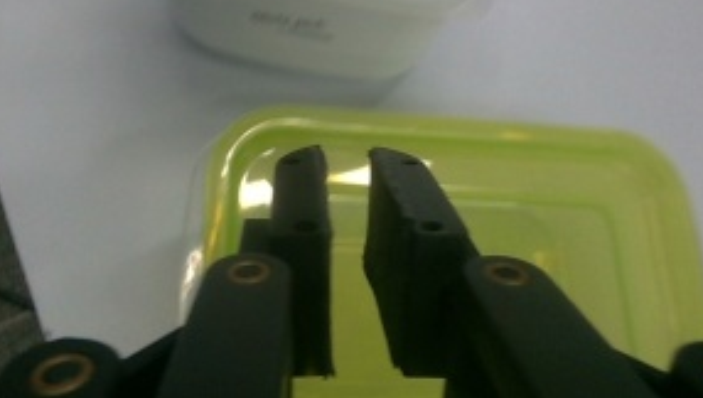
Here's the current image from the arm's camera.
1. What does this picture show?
A black two-fingered gripper is held above a container with a green lid, with part of a white object behind it.
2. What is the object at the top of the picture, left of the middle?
A white, rounded object with dark printing
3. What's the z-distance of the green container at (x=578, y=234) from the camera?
21.9 cm.
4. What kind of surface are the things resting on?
They are on a plain, pale surface that looks white or light grey.
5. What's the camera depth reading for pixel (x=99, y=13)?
19.9 cm.
